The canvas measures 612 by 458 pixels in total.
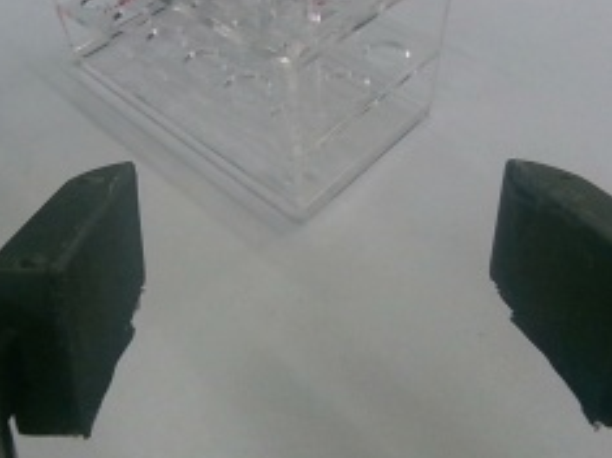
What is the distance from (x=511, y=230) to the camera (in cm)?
9.7

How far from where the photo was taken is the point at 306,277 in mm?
194

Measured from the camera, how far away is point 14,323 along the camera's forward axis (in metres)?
0.070

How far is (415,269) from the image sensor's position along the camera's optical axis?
19.6 centimetres

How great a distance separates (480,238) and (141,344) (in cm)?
12.1

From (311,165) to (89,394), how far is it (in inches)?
5.94

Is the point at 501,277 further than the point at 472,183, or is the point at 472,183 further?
the point at 472,183

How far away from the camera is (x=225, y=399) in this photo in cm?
17.0

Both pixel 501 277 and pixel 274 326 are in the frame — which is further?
pixel 274 326

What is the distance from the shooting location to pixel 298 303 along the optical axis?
0.618 feet

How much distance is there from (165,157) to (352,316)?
0.340 feet

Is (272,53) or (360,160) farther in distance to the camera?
(360,160)

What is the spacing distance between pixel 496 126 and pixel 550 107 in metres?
0.027

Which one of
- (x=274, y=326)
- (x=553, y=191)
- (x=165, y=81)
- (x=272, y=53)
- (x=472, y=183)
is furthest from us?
(x=165, y=81)

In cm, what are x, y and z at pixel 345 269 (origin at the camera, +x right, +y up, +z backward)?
(1.3, -1.4, -19.6)

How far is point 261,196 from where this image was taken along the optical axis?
0.216 m

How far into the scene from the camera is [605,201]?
3.39 inches

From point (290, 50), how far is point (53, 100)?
0.150m

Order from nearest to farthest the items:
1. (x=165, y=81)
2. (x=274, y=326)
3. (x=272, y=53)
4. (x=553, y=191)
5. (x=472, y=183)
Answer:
(x=553, y=191) < (x=272, y=53) < (x=274, y=326) < (x=472, y=183) < (x=165, y=81)

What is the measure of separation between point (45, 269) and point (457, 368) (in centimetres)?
13.6

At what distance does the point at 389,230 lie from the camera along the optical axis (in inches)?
8.10

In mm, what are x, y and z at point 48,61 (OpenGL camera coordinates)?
(-129, 84, -273)

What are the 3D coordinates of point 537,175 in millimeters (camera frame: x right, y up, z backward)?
(37, 9, -93)
